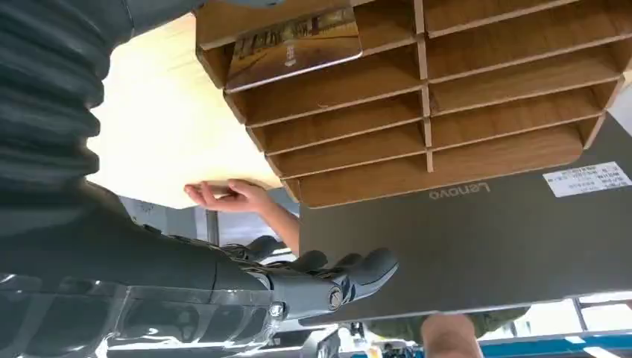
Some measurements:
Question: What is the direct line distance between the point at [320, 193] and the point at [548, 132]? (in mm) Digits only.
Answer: 160

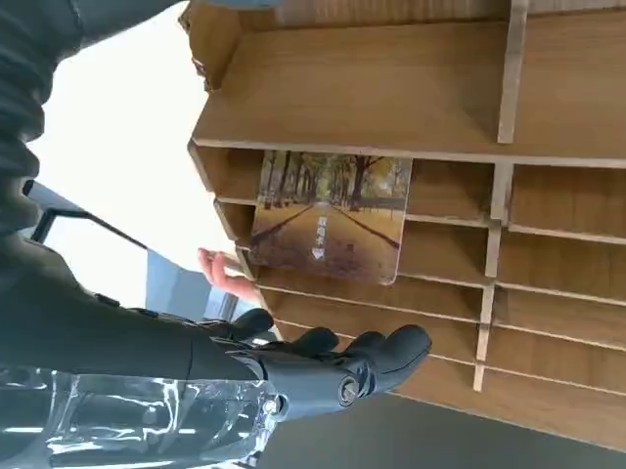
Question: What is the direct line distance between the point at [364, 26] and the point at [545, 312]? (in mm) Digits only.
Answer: 122

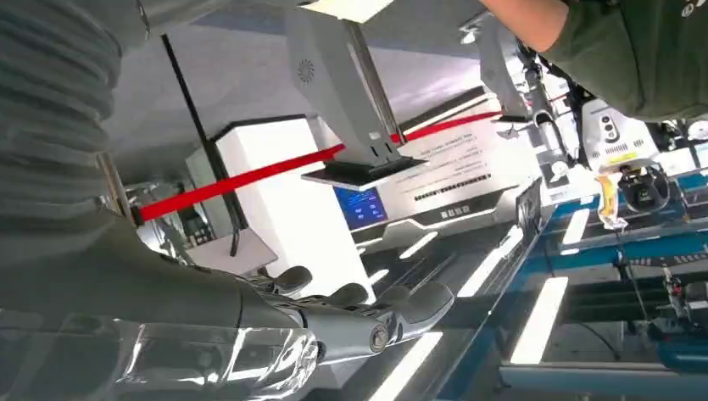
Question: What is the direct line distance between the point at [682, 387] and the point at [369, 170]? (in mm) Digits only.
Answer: 2108

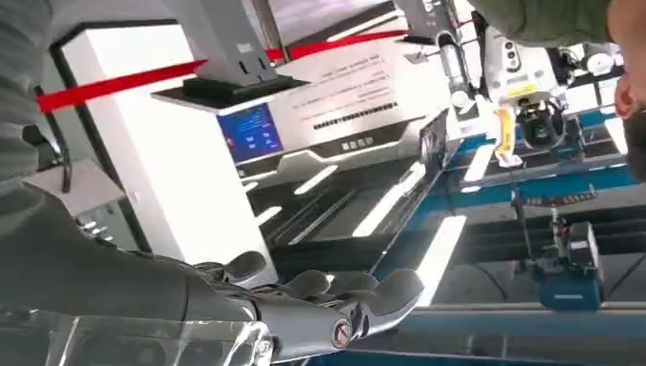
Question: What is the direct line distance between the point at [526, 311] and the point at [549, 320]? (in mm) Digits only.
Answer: 120

